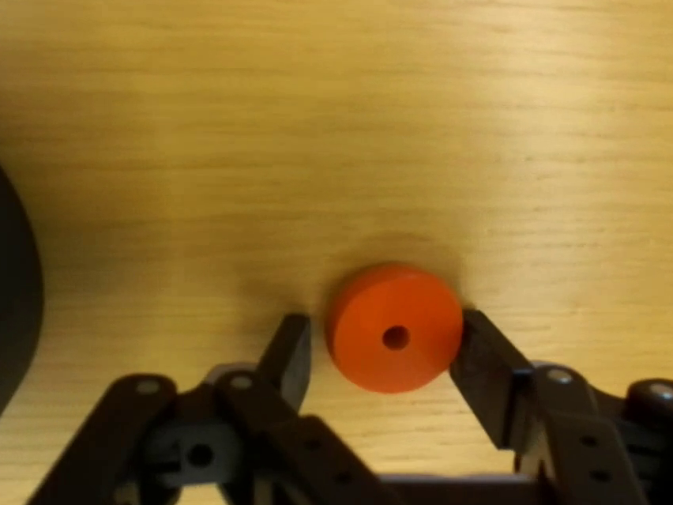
The image puts point (395, 28) at a depth of fourteen centimetres.
Between point (641, 34) and point (161, 427), the lens is nearest to point (161, 427).
Along the camera's viewing axis, point (564, 487) is nine centimetres out.
Of point (28, 255) and point (409, 365), the more remote from the camera is point (409, 365).
Point (54, 266) lies at roughly fifteen centimetres from the camera.
Measured point to point, point (54, 266) and point (395, 28) are eleven centimetres apart.
